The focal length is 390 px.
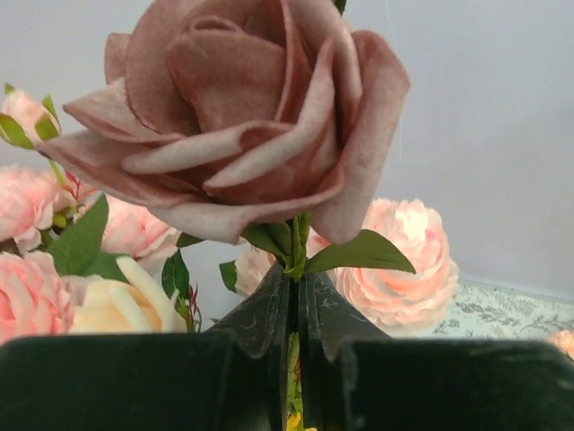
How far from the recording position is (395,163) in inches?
24.89

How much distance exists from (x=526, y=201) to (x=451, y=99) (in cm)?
21.1

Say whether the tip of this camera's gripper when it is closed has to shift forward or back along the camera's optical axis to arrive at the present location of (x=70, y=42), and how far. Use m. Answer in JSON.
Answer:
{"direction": "forward", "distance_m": 0.250}

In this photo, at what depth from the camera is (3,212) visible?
0.695ft

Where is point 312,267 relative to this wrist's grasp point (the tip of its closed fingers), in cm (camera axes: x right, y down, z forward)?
(0.3, -0.4, -3.0)

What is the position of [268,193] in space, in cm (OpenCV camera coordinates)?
(-0.4, -0.5, 8.5)

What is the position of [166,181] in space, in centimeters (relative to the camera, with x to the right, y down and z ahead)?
(-2.7, -0.8, 8.8)

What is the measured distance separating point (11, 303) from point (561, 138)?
0.63 m

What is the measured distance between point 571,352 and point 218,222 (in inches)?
25.61

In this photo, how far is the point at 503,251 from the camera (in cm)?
66.1

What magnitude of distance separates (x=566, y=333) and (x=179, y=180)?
2.193ft

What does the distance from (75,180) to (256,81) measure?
19.8 centimetres

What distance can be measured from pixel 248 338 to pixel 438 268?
5.19 inches

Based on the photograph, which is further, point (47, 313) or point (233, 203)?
point (47, 313)

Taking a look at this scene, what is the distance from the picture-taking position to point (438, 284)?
177 millimetres

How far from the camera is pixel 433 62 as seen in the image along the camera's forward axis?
523mm

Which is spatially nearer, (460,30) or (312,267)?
(312,267)

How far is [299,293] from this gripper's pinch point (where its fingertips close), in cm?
4.3

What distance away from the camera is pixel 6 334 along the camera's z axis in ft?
0.43

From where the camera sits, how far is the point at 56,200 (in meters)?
0.23

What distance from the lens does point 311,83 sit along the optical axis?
79 mm

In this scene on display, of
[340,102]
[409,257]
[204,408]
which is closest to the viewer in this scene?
[204,408]

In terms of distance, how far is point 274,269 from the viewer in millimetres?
125

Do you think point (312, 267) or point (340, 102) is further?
point (312, 267)

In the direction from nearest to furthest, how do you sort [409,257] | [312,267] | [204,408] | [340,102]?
1. [204,408]
2. [340,102]
3. [312,267]
4. [409,257]

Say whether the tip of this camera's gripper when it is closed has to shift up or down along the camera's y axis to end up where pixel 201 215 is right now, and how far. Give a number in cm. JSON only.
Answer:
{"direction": "up", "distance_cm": 2.0}

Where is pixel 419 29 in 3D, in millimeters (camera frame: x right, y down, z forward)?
(177, -249, 506)
